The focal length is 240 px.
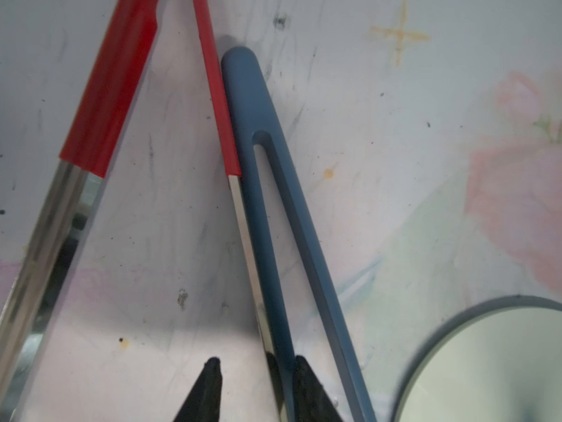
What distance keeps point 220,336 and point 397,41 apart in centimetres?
16.6

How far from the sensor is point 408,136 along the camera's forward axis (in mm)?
131

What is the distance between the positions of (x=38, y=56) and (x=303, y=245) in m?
0.153

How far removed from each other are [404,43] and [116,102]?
14.4 centimetres

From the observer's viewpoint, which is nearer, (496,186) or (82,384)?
(82,384)

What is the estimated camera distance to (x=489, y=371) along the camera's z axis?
127 mm

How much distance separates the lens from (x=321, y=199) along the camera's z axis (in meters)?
0.122

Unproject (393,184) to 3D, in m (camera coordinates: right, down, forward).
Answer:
(0.057, -0.012, 0.129)

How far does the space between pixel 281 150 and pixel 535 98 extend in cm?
13.9

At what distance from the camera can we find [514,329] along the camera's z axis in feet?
0.437

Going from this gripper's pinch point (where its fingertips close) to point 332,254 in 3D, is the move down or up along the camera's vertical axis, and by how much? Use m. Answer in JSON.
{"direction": "up", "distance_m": 0.035}

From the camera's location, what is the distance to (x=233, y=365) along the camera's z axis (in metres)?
0.111

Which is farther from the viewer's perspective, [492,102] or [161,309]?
[492,102]

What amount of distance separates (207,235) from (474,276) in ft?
0.460

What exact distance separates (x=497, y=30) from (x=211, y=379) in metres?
0.205

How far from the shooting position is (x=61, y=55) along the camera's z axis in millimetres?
107

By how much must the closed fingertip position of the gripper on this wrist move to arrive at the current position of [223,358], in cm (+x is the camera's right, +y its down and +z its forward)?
(-1.9, 1.2, 1.9)

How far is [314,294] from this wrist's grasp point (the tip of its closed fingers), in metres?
0.042

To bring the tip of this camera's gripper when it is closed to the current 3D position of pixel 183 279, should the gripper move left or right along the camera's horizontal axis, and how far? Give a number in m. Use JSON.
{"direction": "left", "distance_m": 0.038}

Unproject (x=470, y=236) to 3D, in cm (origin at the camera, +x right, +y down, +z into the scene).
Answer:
(9.8, 1.3, 13.4)

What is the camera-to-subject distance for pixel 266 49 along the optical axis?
4.80 inches

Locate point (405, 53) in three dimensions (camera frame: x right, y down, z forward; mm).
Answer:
(62, -74, 133)

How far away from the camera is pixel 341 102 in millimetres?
127

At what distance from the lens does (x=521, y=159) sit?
140 millimetres
